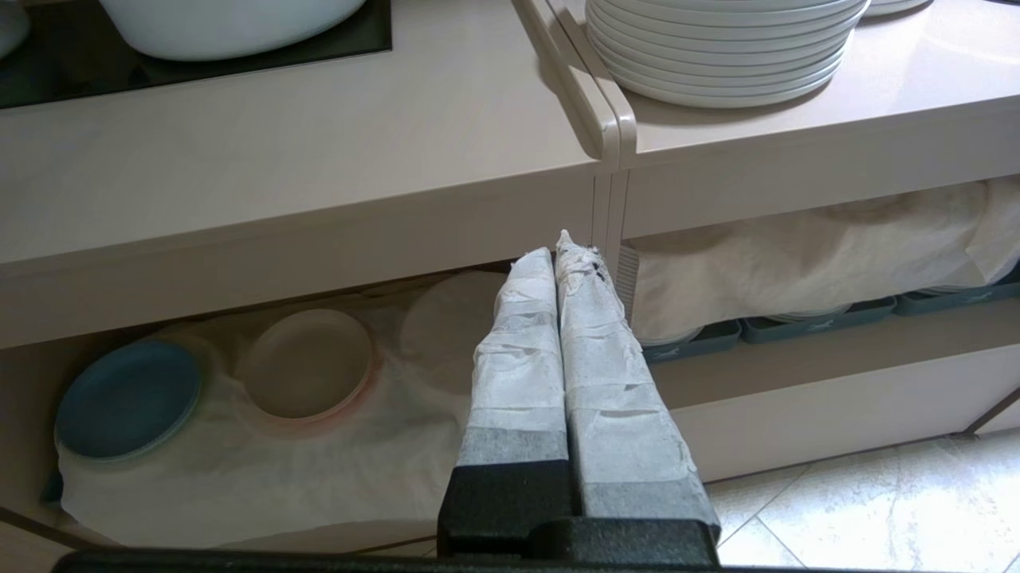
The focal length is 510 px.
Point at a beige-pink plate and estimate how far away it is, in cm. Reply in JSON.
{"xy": [311, 362], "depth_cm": 80.2}
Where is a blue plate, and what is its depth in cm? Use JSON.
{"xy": [127, 398], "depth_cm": 78.0}
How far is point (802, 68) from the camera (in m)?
0.416
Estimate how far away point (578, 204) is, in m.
0.442
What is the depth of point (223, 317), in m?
0.857
